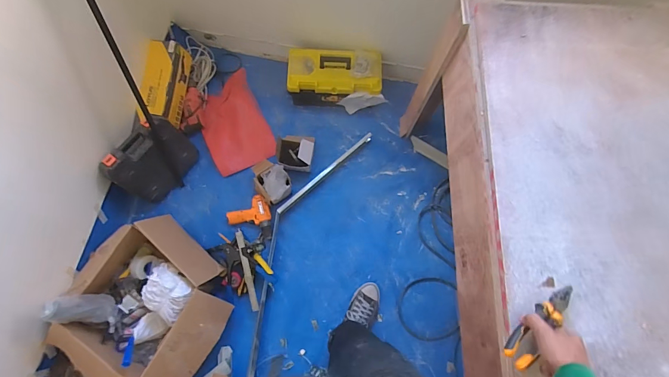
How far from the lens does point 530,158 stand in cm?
74.1

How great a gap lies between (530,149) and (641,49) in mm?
418

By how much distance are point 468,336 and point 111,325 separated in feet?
3.750

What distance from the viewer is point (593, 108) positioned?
769 mm

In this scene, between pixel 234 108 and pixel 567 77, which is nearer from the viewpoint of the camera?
pixel 567 77

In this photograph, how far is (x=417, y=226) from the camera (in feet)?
4.601

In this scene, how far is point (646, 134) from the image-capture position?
0.758m

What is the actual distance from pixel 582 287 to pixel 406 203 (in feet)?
2.586

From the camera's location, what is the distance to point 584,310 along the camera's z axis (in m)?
0.656

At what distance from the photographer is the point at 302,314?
1.299 metres

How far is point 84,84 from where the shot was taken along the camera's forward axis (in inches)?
42.54

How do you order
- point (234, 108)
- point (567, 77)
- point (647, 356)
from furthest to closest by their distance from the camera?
point (234, 108)
point (567, 77)
point (647, 356)

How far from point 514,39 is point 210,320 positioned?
1233 mm

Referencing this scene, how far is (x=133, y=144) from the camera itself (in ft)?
3.866

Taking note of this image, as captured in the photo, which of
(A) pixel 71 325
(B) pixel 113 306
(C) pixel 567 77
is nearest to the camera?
(C) pixel 567 77

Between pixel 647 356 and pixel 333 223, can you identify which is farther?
pixel 333 223

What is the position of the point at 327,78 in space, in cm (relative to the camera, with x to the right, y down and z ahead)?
(-3.1, -45.2, 136.6)

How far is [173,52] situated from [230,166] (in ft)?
1.622

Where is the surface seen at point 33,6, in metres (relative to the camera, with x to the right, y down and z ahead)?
(-0.819, -0.494, 0.906)

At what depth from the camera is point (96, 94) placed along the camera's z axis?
44.20 inches

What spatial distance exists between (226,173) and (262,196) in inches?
7.58

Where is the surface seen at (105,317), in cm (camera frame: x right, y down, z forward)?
(-76.8, 43.0, 111.4)

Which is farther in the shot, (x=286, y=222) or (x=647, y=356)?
(x=286, y=222)
